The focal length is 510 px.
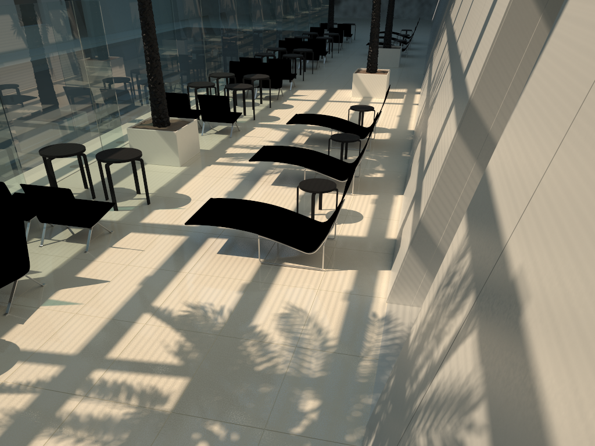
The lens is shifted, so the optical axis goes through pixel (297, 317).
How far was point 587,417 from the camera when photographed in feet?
3.50

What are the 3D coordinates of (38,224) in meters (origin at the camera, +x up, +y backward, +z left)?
(1.36, -7.42, 3.79)

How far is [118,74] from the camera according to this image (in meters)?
10.2

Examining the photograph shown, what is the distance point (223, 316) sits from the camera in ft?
18.0

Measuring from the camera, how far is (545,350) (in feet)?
4.48

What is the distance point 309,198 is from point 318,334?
148 inches

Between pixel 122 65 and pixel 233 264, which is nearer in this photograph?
pixel 233 264

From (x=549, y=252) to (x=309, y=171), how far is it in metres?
8.37

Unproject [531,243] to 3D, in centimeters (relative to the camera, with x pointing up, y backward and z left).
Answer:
(25, -173, -80)

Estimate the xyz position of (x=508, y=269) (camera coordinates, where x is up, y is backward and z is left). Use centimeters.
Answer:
(18, -188, -79)

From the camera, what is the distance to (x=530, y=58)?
4.15 metres

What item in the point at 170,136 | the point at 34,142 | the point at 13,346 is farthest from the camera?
the point at 170,136

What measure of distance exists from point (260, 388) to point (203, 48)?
12459 millimetres

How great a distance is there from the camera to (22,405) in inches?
171

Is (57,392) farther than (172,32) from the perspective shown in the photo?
No

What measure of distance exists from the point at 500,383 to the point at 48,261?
247 inches

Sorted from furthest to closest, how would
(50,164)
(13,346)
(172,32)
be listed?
1. (172,32)
2. (50,164)
3. (13,346)

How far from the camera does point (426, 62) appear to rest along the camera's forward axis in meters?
19.8

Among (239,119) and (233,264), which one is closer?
(233,264)

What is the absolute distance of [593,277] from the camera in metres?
1.24

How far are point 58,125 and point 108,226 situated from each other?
2.75 m

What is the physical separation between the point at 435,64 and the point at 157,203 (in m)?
8.02

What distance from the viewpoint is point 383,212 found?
7.92m
